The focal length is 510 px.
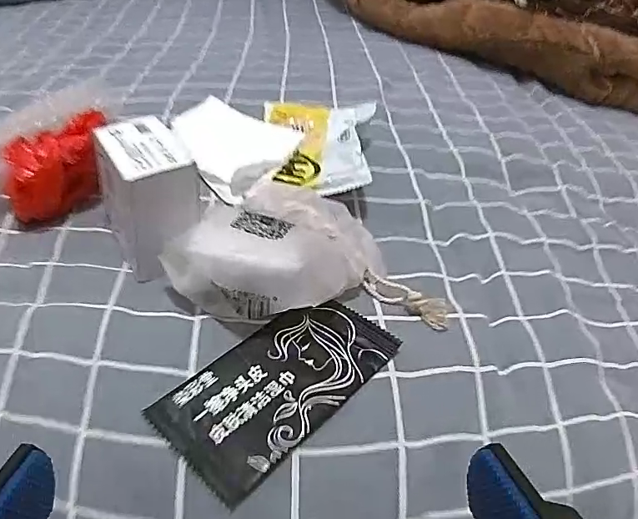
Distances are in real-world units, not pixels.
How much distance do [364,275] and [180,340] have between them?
0.111 m

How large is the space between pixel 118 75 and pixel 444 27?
415 mm

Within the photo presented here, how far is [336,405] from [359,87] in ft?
1.223

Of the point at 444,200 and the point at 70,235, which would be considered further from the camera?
the point at 444,200

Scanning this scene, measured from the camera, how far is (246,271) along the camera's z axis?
0.244 m

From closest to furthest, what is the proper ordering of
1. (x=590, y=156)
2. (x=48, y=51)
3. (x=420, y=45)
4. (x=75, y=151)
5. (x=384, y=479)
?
(x=384, y=479) < (x=75, y=151) < (x=590, y=156) < (x=48, y=51) < (x=420, y=45)

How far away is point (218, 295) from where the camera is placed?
0.820ft

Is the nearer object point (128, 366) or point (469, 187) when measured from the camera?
point (128, 366)

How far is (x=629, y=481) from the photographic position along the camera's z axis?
0.226m

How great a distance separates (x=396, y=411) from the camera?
0.238 m

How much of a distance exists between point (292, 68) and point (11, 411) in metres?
0.450

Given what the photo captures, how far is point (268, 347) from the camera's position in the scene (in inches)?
9.97

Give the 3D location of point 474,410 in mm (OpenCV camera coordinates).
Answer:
(79, 74, 244)

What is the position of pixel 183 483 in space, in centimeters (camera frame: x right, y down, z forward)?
(-5.7, 9.5, 20.0)

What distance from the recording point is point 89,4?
0.725 metres

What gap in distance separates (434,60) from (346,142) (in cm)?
32.8

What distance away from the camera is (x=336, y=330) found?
0.870ft

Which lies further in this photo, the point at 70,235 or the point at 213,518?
the point at 70,235

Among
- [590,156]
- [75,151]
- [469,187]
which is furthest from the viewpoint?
[590,156]

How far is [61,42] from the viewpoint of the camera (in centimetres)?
59.0

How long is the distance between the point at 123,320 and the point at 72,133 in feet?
0.458

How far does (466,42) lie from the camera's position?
2.030 feet

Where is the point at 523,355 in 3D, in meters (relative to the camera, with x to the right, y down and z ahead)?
(0.117, 0.052, 0.274)
